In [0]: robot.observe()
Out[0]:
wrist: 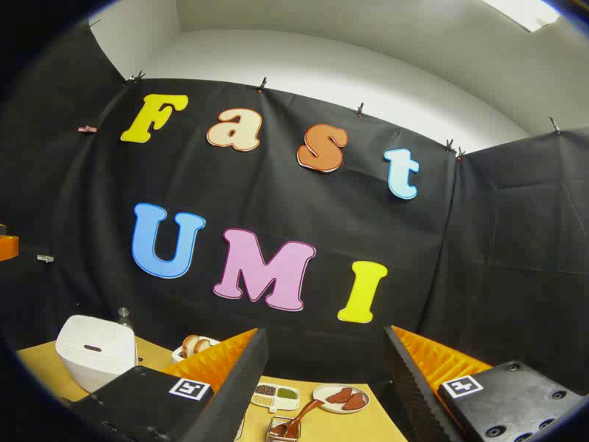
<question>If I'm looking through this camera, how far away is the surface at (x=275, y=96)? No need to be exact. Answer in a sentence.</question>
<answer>That's 104 cm.</answer>
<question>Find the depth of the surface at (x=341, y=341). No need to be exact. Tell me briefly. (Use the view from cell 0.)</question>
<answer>Looks like 87 cm.</answer>
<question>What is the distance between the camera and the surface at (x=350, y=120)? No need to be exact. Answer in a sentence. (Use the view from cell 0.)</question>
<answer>The depth is 106 cm.</answer>
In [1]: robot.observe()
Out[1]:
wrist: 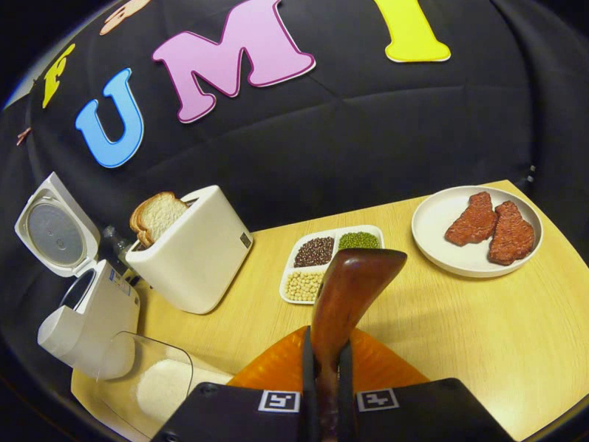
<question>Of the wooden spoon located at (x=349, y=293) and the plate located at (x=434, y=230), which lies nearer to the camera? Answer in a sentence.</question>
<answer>The closer one is the wooden spoon.</answer>
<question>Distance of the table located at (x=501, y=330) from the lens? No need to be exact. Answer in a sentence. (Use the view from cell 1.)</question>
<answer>Its depth is about 15 cm.</answer>
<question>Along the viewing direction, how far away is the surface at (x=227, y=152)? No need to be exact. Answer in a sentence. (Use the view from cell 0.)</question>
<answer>It's roughly 97 cm from the lens.</answer>
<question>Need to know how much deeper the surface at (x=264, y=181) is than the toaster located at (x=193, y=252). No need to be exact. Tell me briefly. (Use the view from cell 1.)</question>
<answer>23 cm farther.</answer>
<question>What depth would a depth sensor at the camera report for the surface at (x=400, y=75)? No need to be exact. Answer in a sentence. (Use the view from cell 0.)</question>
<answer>The camera is 144 cm from the surface at (x=400, y=75).</answer>
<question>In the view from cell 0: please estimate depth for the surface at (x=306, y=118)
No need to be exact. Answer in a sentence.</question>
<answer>It's about 103 cm away.</answer>
